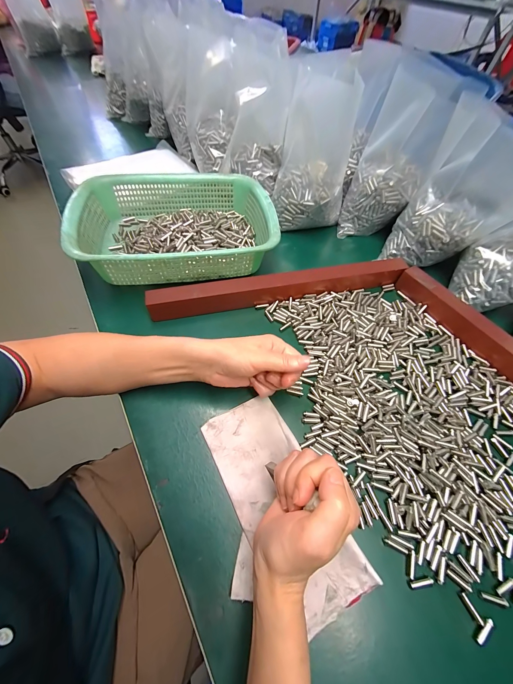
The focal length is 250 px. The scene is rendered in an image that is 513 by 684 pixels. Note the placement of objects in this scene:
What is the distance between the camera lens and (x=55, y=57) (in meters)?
1.005

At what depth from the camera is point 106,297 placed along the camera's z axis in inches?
16.22

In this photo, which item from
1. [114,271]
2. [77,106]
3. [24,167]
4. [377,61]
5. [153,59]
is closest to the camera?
[114,271]

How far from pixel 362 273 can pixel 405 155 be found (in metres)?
0.249

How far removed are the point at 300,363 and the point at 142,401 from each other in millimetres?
192

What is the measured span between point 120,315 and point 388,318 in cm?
43.1

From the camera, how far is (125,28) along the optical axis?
60.9 cm

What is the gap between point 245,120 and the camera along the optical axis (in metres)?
0.433

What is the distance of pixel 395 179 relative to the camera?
0.427 m

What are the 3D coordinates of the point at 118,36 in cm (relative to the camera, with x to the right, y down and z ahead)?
(-34.1, -75.3, 62.6)

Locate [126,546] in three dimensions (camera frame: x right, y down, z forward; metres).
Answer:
(-0.184, 0.290, 0.360)

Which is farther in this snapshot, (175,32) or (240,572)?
(175,32)

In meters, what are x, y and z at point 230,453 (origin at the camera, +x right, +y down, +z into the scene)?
(-0.028, 0.120, 0.274)

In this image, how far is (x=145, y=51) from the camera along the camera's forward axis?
571 millimetres

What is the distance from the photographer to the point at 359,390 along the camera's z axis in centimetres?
30.9

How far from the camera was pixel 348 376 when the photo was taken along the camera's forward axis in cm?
32.3

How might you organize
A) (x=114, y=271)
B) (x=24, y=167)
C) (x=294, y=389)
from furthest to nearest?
(x=24, y=167), (x=114, y=271), (x=294, y=389)

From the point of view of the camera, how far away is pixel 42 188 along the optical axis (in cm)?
183.7

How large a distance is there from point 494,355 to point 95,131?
1.031 meters

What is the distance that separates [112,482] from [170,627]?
0.679 ft

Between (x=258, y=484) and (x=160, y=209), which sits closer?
(x=258, y=484)

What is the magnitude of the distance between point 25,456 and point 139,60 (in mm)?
897

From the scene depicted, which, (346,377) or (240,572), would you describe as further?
(346,377)
